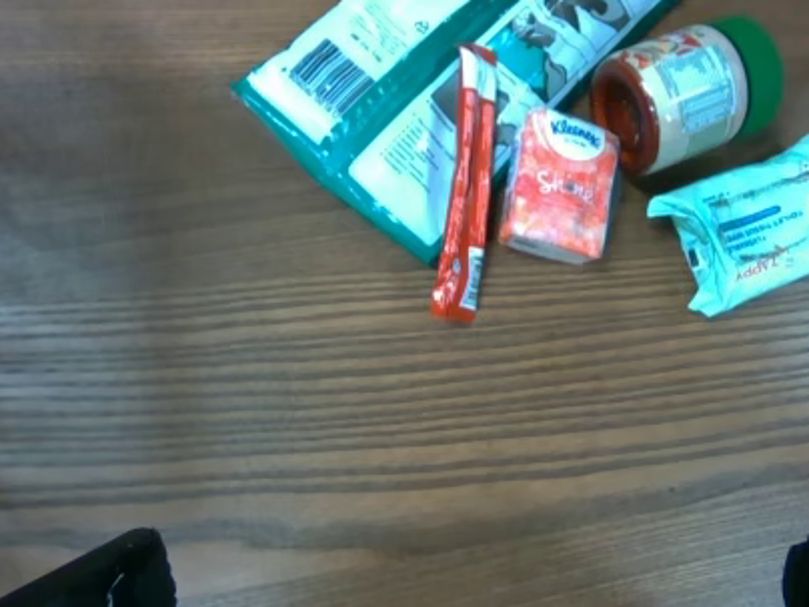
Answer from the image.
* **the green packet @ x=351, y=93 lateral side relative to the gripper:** left
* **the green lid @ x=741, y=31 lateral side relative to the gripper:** right
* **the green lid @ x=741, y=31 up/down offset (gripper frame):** up 6.6 cm
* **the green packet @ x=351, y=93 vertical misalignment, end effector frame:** up 3.5 cm
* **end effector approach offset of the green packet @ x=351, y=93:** 29.5 cm
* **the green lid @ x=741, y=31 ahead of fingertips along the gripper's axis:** 30.6 cm
